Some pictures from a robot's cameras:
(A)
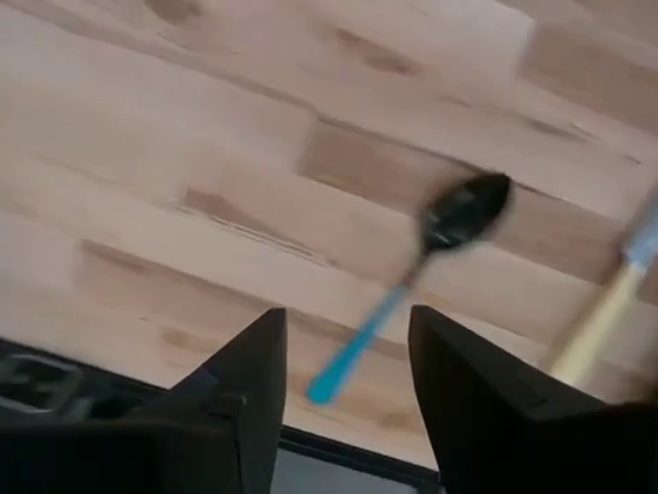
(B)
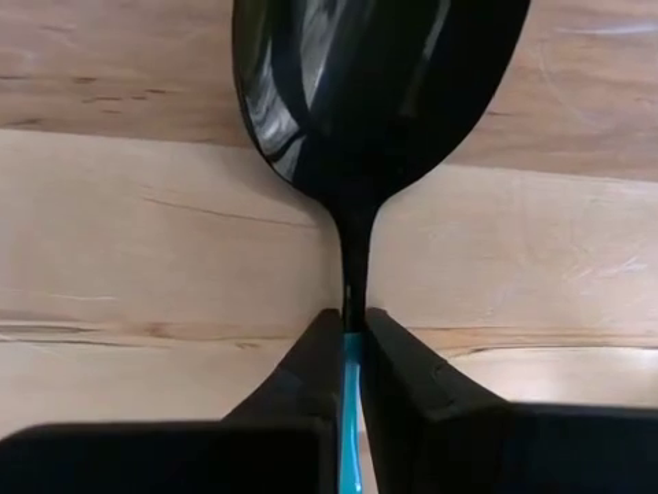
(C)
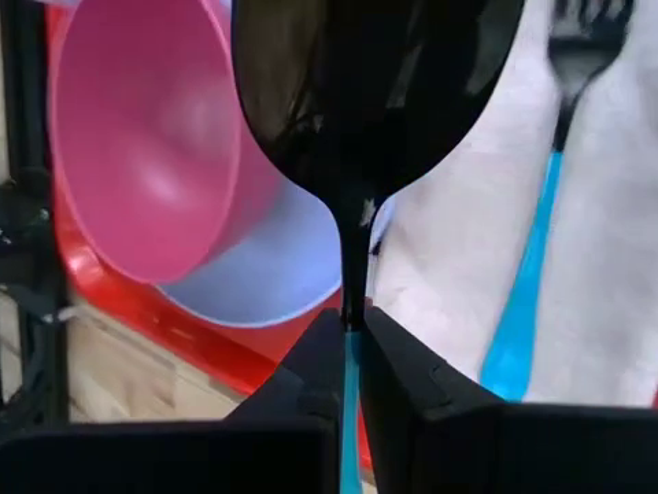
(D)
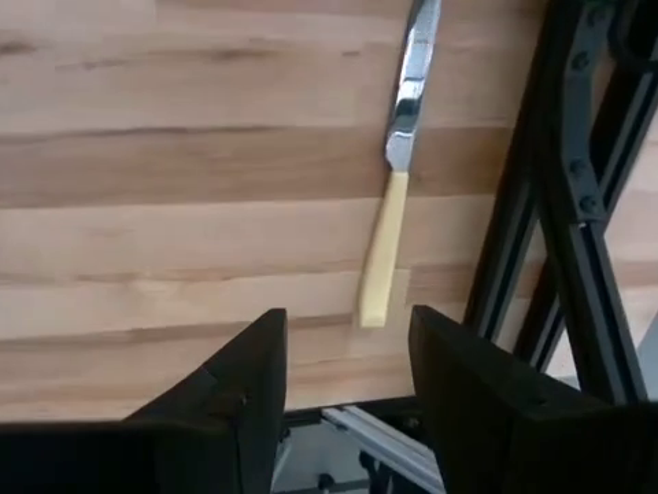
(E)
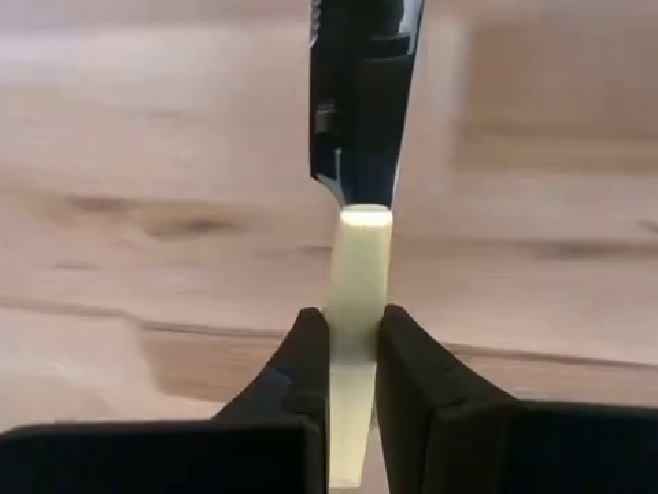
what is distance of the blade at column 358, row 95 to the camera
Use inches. ~3.3 inches
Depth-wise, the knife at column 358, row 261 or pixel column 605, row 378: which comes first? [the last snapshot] the knife at column 358, row 261
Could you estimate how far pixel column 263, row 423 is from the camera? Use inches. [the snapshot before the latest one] ~2.9 inches
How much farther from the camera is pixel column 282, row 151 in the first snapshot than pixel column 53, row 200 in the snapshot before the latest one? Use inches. 1.7 inches
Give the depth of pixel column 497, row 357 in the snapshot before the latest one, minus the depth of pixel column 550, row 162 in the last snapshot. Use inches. -1.0 inches
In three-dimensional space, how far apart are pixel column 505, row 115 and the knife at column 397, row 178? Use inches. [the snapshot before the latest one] ~2.9 inches
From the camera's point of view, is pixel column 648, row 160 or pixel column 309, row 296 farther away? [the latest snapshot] pixel column 309, row 296
